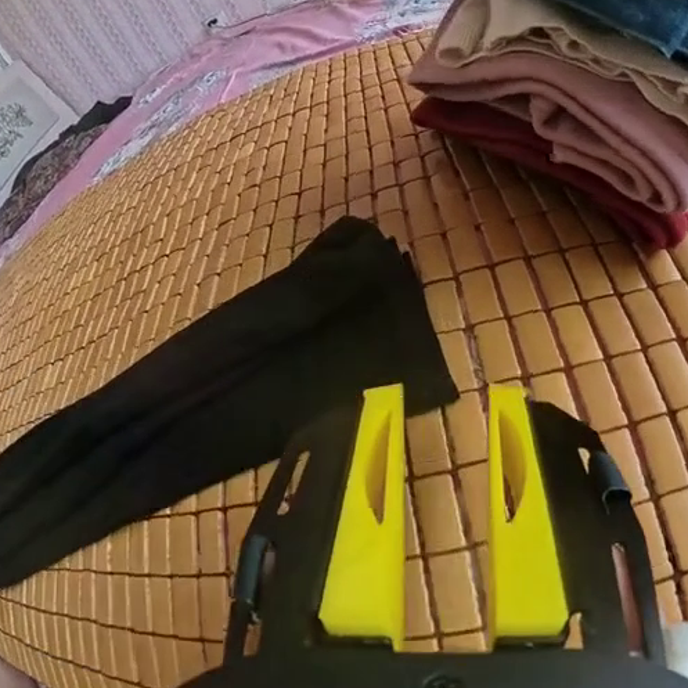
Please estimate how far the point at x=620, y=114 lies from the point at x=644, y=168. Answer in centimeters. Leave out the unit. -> 2.6
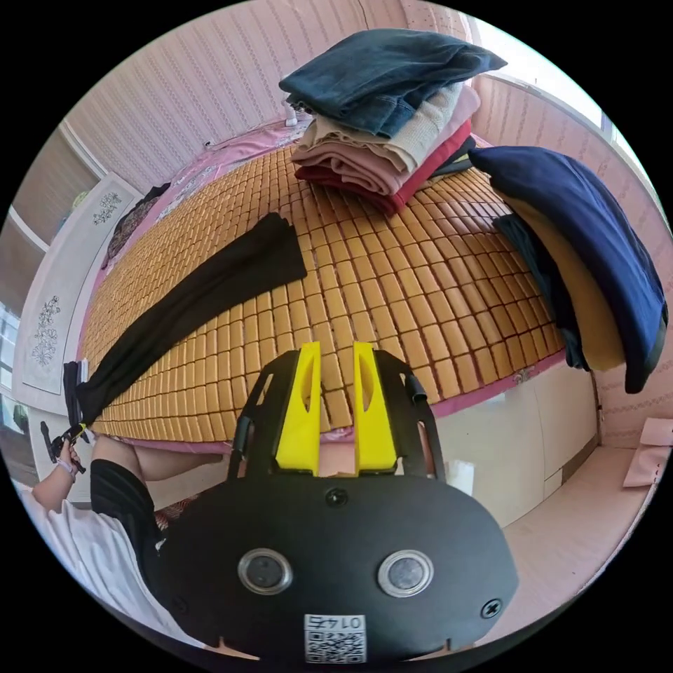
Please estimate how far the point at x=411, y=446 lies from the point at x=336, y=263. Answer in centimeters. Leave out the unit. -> 21.0
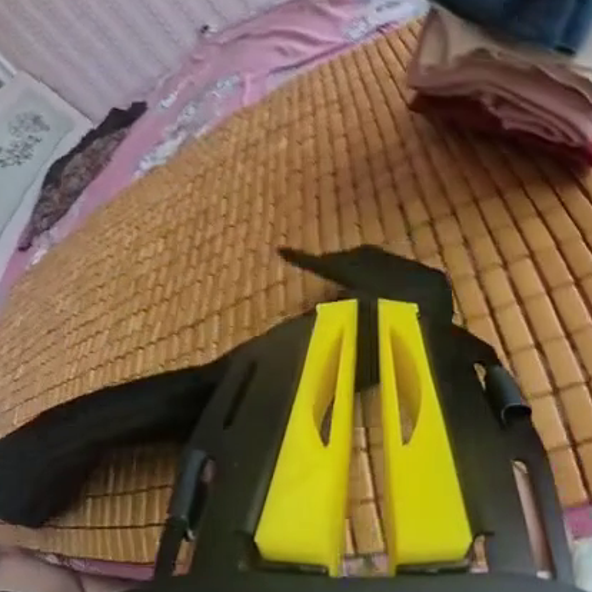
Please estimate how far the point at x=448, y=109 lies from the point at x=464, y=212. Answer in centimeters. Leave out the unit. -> 11.0
